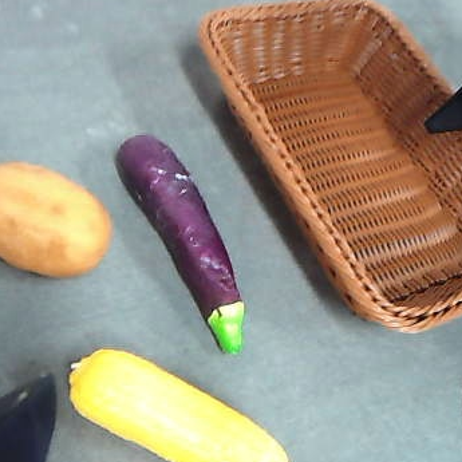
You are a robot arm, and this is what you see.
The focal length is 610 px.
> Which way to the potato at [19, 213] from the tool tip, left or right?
Left.
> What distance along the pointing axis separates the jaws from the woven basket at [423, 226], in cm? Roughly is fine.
37 cm.
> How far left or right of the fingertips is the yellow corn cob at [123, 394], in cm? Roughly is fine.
Left 7 cm.
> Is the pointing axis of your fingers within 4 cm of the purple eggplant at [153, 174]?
Nope.
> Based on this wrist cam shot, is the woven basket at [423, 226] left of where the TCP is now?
Nope.
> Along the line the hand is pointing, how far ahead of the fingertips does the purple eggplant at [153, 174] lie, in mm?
293 mm.
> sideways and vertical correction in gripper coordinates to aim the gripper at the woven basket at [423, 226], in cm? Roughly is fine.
Right 13 cm, down 7 cm.
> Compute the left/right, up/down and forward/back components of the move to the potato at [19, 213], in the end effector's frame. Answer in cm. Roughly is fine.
Left 14 cm, down 2 cm, forward 22 cm.
